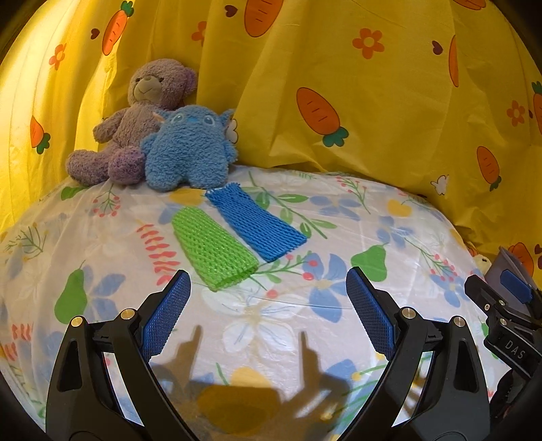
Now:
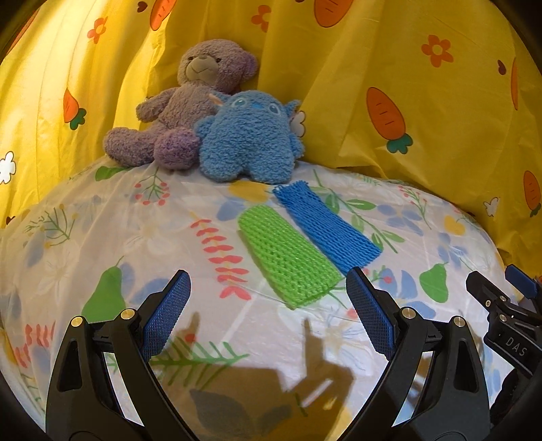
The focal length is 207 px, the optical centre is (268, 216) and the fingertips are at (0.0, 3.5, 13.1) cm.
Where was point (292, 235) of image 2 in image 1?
[213, 229]
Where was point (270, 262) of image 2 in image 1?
[193, 252]
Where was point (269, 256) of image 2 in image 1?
[192, 248]
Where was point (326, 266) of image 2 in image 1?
[242, 252]
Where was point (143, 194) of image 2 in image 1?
[99, 208]
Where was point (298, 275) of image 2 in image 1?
[215, 261]
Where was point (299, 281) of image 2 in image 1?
[216, 266]
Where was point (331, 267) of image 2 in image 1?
[247, 254]
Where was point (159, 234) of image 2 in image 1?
[111, 240]
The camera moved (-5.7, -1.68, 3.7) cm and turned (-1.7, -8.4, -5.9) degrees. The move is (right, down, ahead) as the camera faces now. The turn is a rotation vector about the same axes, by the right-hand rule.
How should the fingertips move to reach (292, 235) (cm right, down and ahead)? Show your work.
In image 1: (213, 229)
Lens distortion: small
Corrected for the turn = (213, 229) rotated by (1.7, 8.4, 5.9) degrees = (244, 219)
Shift in x = 244 - 292 = -48 px
Pixels from centre = 244 - 268 = -24 px
Depth = (focal length · move right - pixels from centre · move ahead) / shift = (207 · (-5.7) - (-24) · 3.7) / (-48) = (-1179.9 - (-88.8)) / (-48) = -1091.1 / (-48) = 22.7 cm
Right of the camera = (x - centre x) · depth / focal length = (292 - 268) · 22.7 / 207 = 2.6 cm
Down from the camera = (y - centre y) · depth / focal length = (235 - 216) · 22.7 / 207 = 2.1 cm
Offset = (right, down, depth) - fingertips = (2.6, 2.1, 22.7) - (0.0, 3.5, 13.1) = (2.6, -1.4, 9.6) cm
Would closing now pinch that exact spot? no
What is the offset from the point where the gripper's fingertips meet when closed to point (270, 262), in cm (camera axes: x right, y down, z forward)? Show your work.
In image 1: (193, 252)
Lens distortion: too large to triangulate
Estimated depth ≈ 19.6 cm
Right of the camera = (x - centre x) · depth / focal length = (270 - 268) · 19.6 / 207 = 0.2 cm
Down from the camera = (y - centre y) · depth / focal length = (262 - 216) · 19.6 / 207 = 4.4 cm
Offset = (right, down, depth) - fingertips = (0.2, 4.4, 19.6) - (0.0, 3.5, 13.1) = (0.2, 0.9, 6.5) cm
Would closing now pinch that exact spot? no
